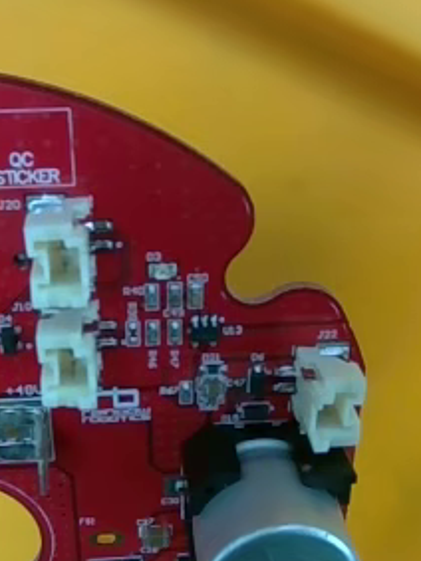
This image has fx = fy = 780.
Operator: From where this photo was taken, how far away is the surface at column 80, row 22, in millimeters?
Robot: About 184 mm from the camera.
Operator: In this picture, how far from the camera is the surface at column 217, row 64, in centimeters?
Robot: Close to 19.2 cm.
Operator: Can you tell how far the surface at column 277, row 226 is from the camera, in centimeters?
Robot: It's roughly 21.1 cm from the lens.
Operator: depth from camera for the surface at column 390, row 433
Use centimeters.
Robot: The depth is 22.5 cm.
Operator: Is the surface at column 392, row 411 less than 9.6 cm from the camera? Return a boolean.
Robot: false
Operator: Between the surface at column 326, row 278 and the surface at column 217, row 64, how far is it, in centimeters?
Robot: Just about 6.5 cm.
